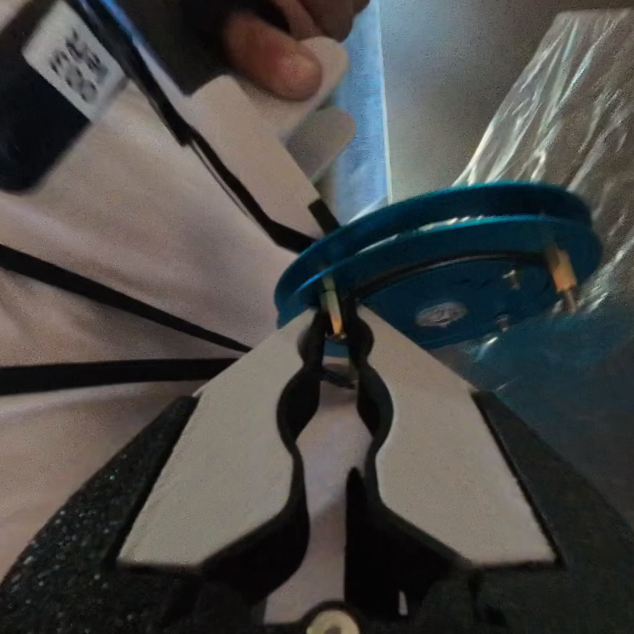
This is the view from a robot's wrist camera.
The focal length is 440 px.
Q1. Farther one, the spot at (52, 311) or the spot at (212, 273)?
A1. the spot at (212, 273)

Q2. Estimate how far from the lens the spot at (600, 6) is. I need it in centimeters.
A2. 23.0 cm

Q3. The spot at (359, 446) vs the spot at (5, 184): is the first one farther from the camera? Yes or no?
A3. yes

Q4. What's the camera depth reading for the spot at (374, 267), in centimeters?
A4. 13.8 cm

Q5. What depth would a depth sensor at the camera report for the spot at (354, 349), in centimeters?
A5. 12.3 cm

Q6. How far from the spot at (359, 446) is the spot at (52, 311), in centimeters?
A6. 20.5 cm

